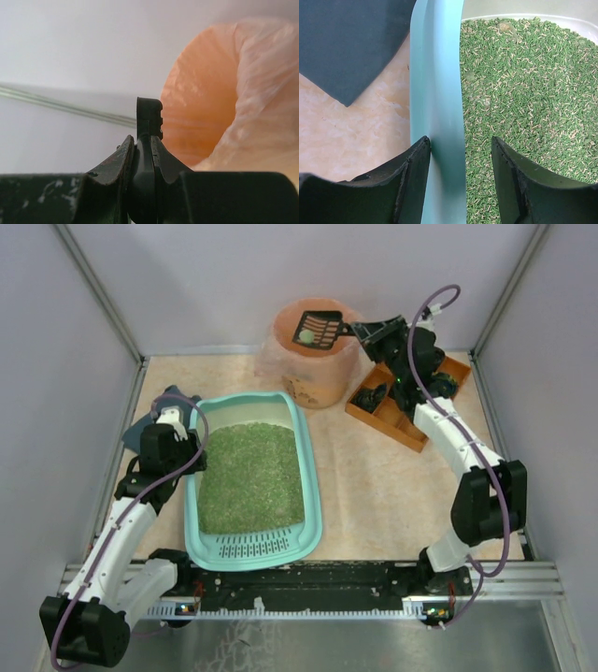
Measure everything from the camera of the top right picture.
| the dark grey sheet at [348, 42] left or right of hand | left |
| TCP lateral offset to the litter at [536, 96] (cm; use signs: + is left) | -11.1 |
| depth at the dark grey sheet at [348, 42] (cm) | 24.4 |
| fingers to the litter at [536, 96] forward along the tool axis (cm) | 12.7 |
